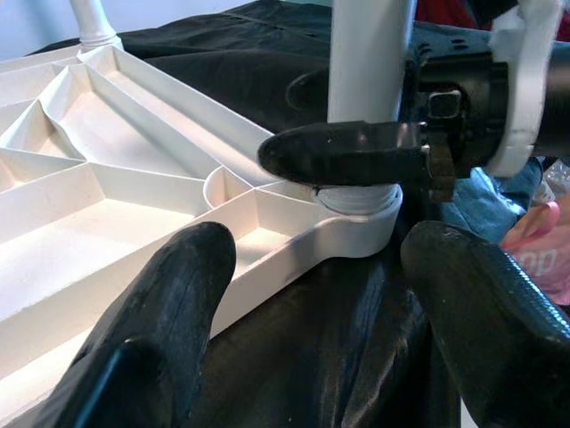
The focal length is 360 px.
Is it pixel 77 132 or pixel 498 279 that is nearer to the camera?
pixel 498 279

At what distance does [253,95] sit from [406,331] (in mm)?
279

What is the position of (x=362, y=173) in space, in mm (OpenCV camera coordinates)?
(28, -17, 144)

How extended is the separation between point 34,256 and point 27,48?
452 millimetres

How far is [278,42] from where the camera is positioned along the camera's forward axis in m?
0.53

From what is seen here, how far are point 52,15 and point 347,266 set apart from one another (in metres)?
0.57

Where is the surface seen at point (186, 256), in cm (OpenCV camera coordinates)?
(-2.2, 0.8, 7.7)

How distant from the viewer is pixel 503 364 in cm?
6.3

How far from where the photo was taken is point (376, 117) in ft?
0.58

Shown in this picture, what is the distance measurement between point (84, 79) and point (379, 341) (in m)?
0.39

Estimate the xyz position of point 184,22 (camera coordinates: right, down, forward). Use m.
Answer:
(-0.180, -0.335, 0.626)

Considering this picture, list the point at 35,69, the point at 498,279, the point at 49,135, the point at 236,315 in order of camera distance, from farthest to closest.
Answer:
the point at 35,69
the point at 49,135
the point at 236,315
the point at 498,279

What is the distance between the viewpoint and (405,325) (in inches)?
6.97

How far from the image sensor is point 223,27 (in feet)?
1.99

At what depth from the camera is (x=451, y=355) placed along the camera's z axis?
0.08m

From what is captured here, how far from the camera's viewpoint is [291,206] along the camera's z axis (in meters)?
0.21

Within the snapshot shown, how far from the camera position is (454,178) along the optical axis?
13.5 centimetres

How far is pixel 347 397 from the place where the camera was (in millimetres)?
155

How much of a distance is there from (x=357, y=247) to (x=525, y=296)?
145 millimetres

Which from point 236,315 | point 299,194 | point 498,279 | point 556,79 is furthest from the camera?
point 299,194

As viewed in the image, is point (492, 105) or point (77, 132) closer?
point (492, 105)

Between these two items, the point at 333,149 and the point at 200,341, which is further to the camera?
the point at 333,149

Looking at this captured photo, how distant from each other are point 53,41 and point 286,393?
0.60 meters
